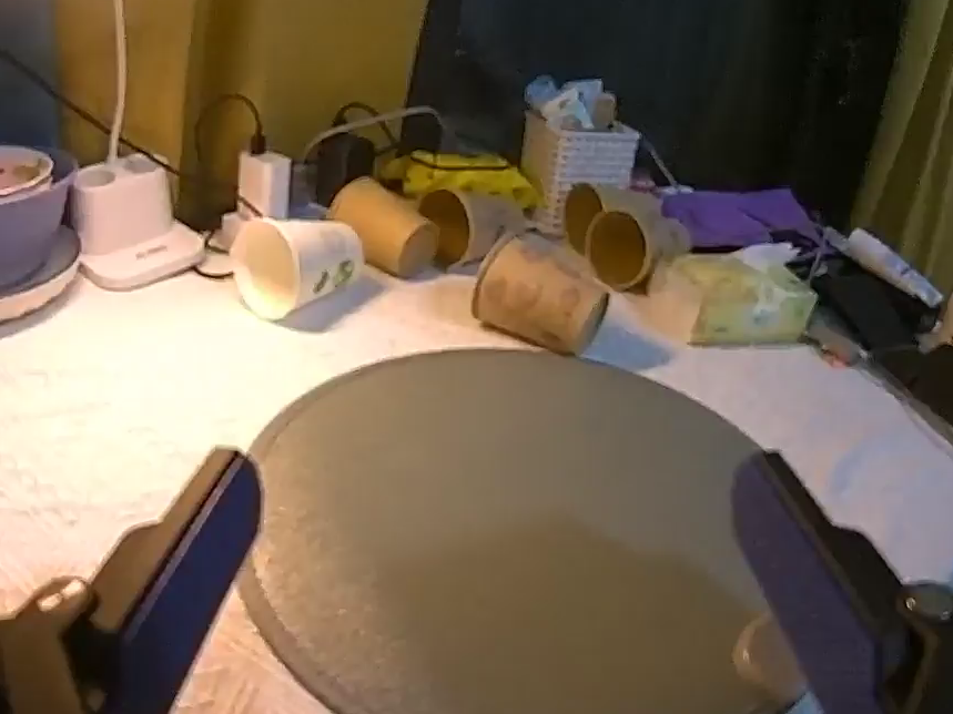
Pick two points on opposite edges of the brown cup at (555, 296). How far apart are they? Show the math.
Actual size ~ 9.6 cm
Endpoints: (480, 269), (605, 315)
Size in the image = sqrt((605 - 480)**2 + (315 - 269)**2) = 133 px
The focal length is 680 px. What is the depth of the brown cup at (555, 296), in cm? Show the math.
Depth = focal length * actual size / size in the image = 680 * 9.6 / 133 = 49.1 cm
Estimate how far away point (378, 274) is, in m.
0.58
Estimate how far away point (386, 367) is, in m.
0.44
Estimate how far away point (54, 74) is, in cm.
45.3
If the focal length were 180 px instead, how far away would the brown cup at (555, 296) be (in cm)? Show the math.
Depth = focal length * actual size / size in the image = 180 * 9.6 / 133 = 13.0 cm
